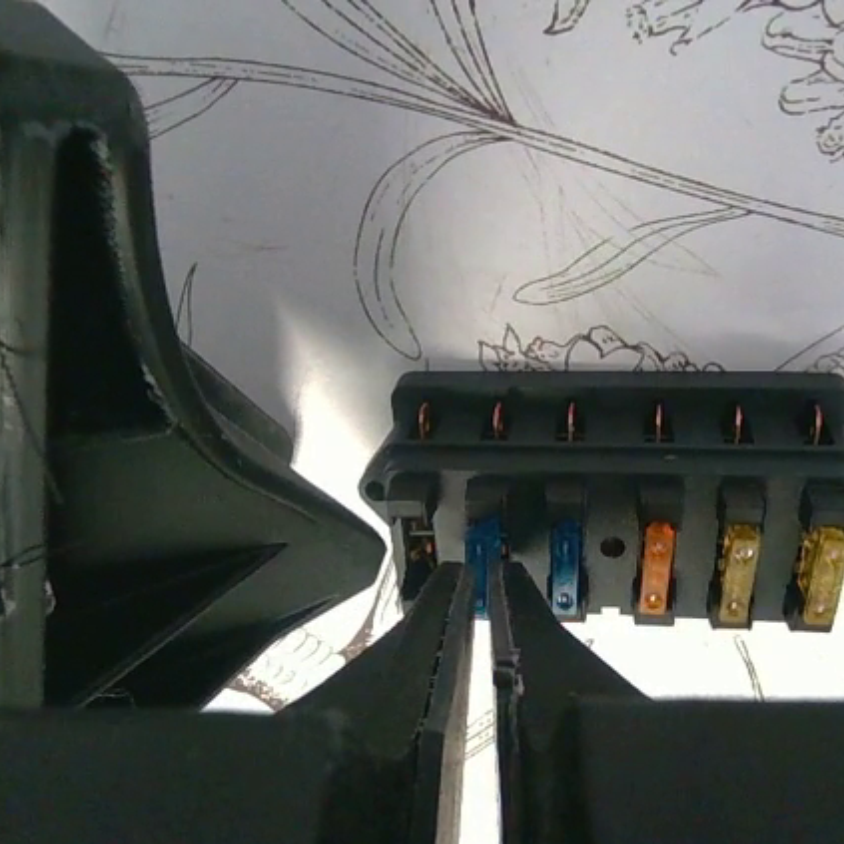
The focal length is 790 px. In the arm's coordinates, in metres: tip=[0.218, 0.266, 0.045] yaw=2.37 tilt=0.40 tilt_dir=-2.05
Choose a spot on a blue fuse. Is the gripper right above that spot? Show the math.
Blue fuse: at (567, 533)
Where the gripper would land: (464, 566)
Gap right in the picture ≈ 0.020 m
Gap up in the picture ≈ 0.007 m
Picture right, in the arm's axes = (cos(yaw), sin(yaw)) = (cos(2.37), sin(2.37)) = (-0.717, 0.697)
Picture up, in the arm's axes = (-sin(yaw), cos(yaw)) = (-0.697, -0.717)
Move = gap right * picture right + gap up * picture up = 0.020 * (-0.717, 0.697) + 0.007 * (-0.697, -0.717) = (-0.019, 0.009) m
Goal = tip + move = (0.218, 0.266) + (-0.019, 0.009) = (0.199, 0.275) m
Length of the move = sqrt((-0.019)^2 + 0.009^2) = 0.021 m
Lined up (within 0.02 m)? 0.021 >= 0.02, so no
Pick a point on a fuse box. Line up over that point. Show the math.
Fuse box: at (665, 497)
Where the gripper would land: (464, 566)
Gap right in the picture ≈ 0.037 m
Gap up in the picture ≈ 0.015 m
Picture right, in the arm's axes = (cos(yaw), sin(yaw)) = (cos(2.37), sin(2.37)) = (-0.717, 0.697)
Picture up, in the arm's axes = (-sin(yaw), cos(yaw)) = (-0.697, -0.717)
Move = gap right * picture right + gap up * picture up = 0.037 * (-0.717, 0.697) + 0.015 * (-0.697, -0.717) = (-0.037, 0.015) m
Goal = tip + move = (0.218, 0.266) + (-0.037, 0.015) = (0.181, 0.281) m
Length of the move = sqrt((-0.037)^2 + 0.015^2) = 0.040 m
Already lined up (within 0.02 m)? 0.040 >= 0.02, so no
